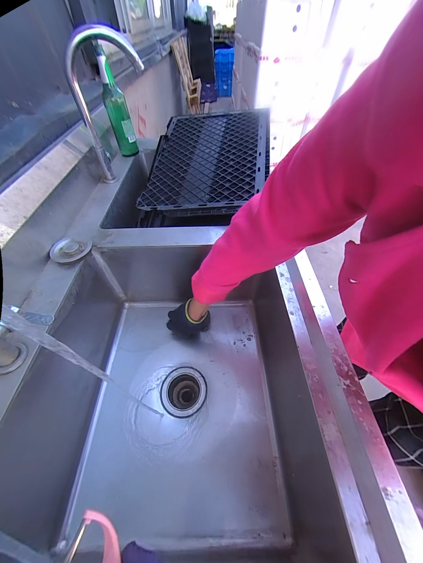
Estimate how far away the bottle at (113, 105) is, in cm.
70.0
